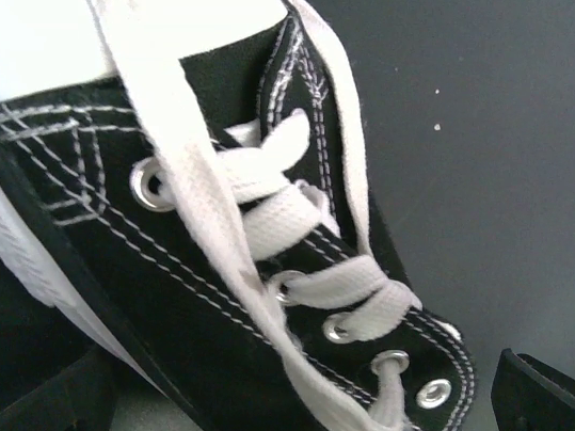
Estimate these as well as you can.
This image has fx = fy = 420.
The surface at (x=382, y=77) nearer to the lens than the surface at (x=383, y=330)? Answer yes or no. No.
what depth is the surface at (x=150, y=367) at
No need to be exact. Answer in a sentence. The range from the camera to the surface at (x=150, y=367) is 8 cm.
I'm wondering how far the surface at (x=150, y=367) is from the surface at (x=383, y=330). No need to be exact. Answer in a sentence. The surface at (x=383, y=330) and the surface at (x=150, y=367) are 5 cm apart.
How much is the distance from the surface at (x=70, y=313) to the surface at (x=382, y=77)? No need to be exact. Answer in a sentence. The surface at (x=70, y=313) and the surface at (x=382, y=77) sit about 15 cm from each other.
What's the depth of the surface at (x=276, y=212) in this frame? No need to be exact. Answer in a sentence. The surface at (x=276, y=212) lies at roughly 8 cm from the camera.
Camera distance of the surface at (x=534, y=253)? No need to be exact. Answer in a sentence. Measured from the camera, the surface at (x=534, y=253) is 26 cm away.
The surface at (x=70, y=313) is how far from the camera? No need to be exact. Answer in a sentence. The depth of the surface at (x=70, y=313) is 8 cm.
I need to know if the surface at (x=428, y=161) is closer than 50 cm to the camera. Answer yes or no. Yes.
